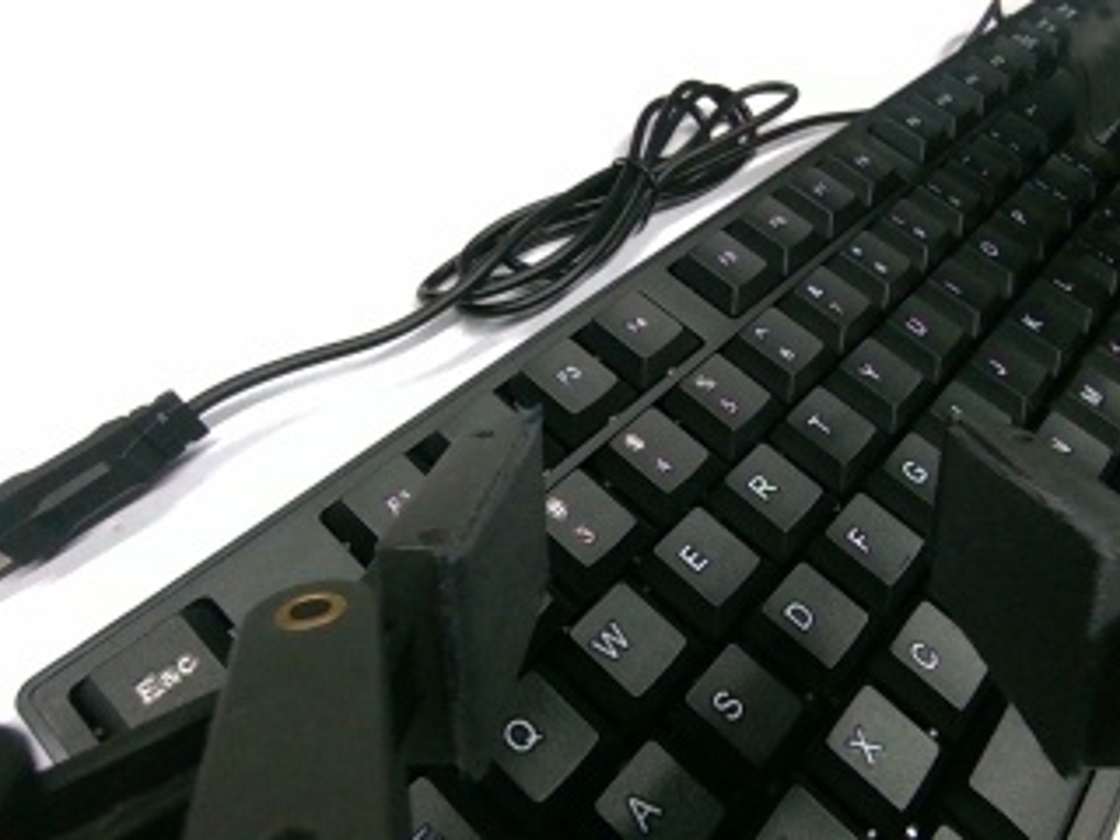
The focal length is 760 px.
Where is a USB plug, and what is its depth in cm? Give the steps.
Location: (43, 505)
Edge pixels: (39, 466), (77, 532)
Size in pixels = sqrt((77 - 39)**2 + (532 - 466)**2) = 76 px
Physical size ~ 1.3 cm
Depth = focal length * physical size / size in pixels = 760 * 1.3 / 76 = 13.0 cm
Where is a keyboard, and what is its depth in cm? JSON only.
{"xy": [960, 271], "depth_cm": 17.8}
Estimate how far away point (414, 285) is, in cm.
17.8
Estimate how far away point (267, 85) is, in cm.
21.5
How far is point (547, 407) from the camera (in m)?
0.14
